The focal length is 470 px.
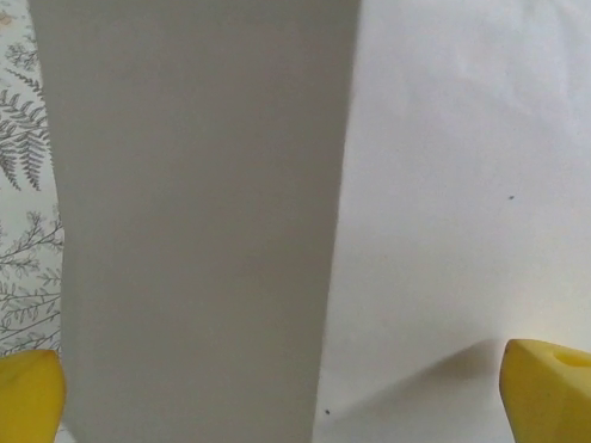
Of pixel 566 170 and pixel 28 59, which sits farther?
pixel 28 59

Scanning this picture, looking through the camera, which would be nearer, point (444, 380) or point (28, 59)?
point (444, 380)

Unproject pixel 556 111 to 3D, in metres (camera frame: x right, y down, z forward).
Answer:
(0.055, -0.023, 0.099)

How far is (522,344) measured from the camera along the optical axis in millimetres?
90

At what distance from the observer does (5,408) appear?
0.249 ft

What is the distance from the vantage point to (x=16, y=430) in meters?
0.079

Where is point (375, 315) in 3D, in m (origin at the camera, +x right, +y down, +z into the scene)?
(0.015, 0.018, 0.091)

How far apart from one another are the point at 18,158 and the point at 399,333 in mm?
295

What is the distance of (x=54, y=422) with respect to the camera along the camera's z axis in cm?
9.2

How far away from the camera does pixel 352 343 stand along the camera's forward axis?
0.091 metres

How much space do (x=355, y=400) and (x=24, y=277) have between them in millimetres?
247

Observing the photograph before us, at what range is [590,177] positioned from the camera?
0.106 metres

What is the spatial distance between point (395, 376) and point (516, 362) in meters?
0.023

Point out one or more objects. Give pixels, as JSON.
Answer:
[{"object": "letter", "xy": [205, 209]}]

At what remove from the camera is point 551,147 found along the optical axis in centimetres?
10.0

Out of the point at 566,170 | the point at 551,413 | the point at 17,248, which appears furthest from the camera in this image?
the point at 17,248

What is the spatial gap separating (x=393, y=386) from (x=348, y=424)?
12 mm

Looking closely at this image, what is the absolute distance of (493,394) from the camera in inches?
4.33
